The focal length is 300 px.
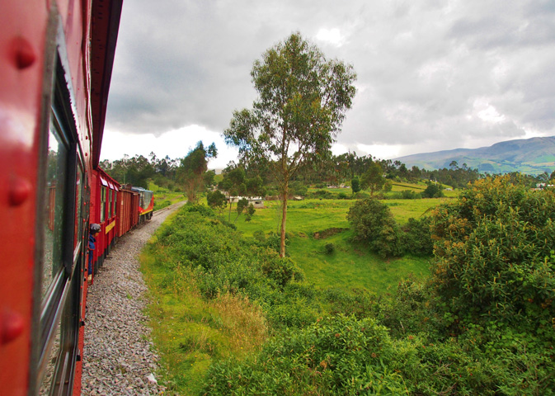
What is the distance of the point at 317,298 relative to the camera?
1179 cm

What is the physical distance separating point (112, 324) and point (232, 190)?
24795 mm

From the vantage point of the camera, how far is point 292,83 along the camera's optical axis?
16.4m

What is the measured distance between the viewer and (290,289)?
11.8m

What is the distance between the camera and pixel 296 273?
13.8 meters

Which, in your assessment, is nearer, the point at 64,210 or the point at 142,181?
the point at 64,210

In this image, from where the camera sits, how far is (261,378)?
3992 millimetres

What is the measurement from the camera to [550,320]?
16.4 feet

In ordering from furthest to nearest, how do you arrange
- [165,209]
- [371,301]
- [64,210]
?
[165,209], [371,301], [64,210]

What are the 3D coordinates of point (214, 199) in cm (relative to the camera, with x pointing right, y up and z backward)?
(-605, -12, -2866)

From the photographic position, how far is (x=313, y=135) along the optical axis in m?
15.9

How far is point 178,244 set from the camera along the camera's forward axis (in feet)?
42.9

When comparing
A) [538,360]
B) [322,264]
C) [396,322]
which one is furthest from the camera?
[322,264]

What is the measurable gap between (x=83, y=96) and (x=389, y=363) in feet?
15.2

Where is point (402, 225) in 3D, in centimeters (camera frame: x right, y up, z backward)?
(1143, -254, -2725)

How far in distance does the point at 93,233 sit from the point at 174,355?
2824mm

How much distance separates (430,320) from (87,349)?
23.2 ft

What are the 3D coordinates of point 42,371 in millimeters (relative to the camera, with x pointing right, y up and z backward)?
(-847, -626, -1070)

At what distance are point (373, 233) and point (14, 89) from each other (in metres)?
26.7

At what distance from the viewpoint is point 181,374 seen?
4.63 meters

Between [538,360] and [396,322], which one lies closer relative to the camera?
[538,360]

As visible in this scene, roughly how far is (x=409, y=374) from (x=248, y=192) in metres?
28.5

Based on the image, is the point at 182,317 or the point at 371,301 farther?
the point at 371,301
